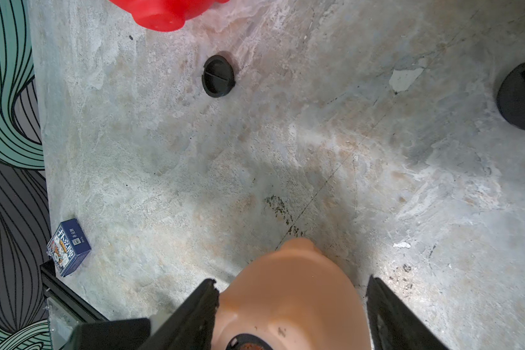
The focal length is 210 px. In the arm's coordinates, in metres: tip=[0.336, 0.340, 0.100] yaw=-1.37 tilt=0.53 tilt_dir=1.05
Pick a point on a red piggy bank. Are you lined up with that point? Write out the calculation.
Red piggy bank: pixel (161, 3)
Spot straight below the gripper: (333, 220)
Error right in the picture: about -0.107 m
Error up in the picture: about 0.147 m
Picture right, in the arm's axes = (cos(yaw), sin(yaw)) = (cos(-1.37), sin(-1.37)) = (0.199, -0.980)
Picture up, in the arm's axes = (-sin(yaw), cos(yaw)) = (0.980, 0.199)
Move = error right * picture right + error up * picture up = -0.107 * (0.199, -0.980) + 0.147 * (0.980, 0.199) = (0.123, 0.134) m
New position = tip + move = (0.336, 0.340) + (0.123, 0.134) = (0.459, 0.474) m
Distance to move = sqrt(0.123^2 + 0.134^2) = 0.182 m
Lined up (within 0.02 m)? 0.182 >= 0.02, so no
